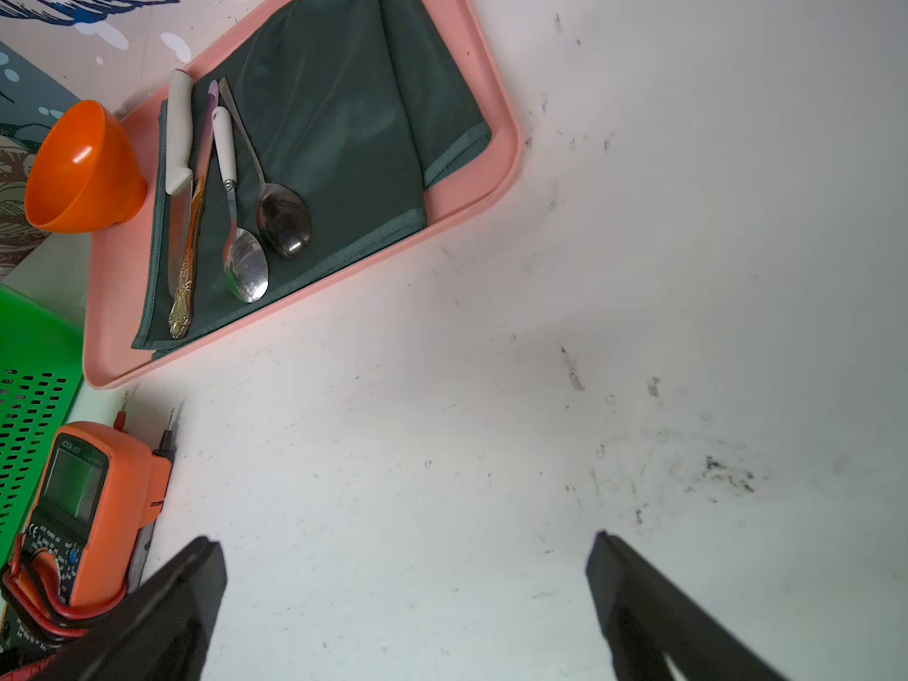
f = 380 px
Would moving right or moving left take the gripper toward the pink tray at pixel (x=474, y=188)?
right

Left or right: which way does the orange multimeter at pixel (x=103, y=486) travel to reach the pink tray at pixel (x=474, y=188) in this shot?
right

To land on the orange multimeter at pixel (x=103, y=486), should the pink tray at pixel (x=474, y=188) move up or down on screen?
down

Along the gripper's pointing axis, does a displacement of 3 inches leave the fingertips short of the plane level with the pink tray at pixel (x=474, y=188)?
yes

